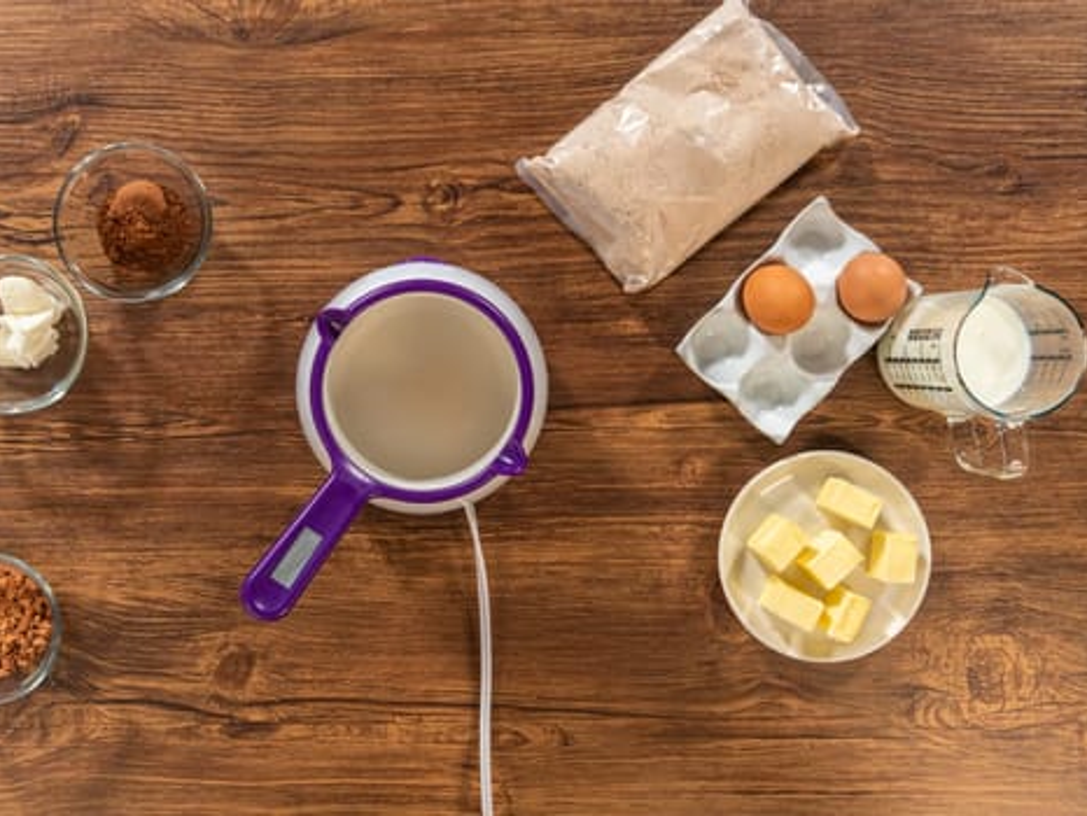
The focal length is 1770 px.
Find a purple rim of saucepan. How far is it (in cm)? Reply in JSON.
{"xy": [495, 458], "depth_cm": 104.4}
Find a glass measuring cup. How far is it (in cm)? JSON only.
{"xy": [987, 364], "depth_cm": 111.4}
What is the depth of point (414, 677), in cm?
119.0
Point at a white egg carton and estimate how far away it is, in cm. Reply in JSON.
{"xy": [798, 353], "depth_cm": 115.8}
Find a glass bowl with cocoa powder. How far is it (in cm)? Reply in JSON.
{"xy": [134, 222], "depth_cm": 113.9}
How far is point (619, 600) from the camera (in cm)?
118.5
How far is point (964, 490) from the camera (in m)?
1.176
